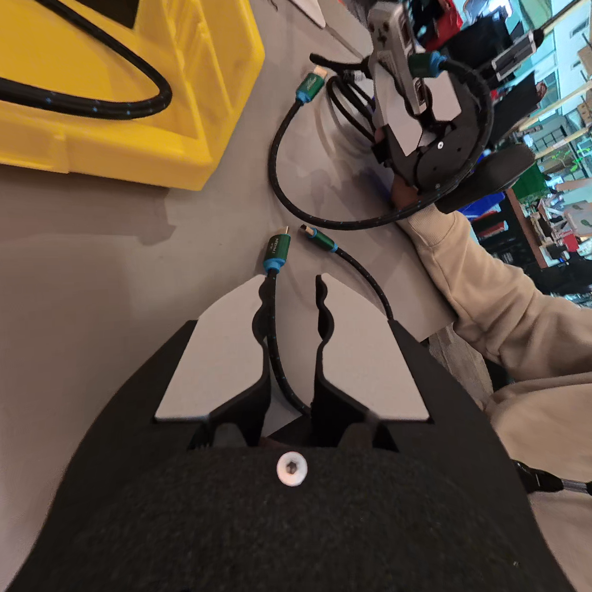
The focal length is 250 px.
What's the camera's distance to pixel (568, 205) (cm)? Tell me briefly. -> Depth: 202.8 centimeters.
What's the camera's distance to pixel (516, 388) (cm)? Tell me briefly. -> Depth: 36.8 centimeters.
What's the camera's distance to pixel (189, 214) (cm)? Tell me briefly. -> Depth: 17.5 centimeters.
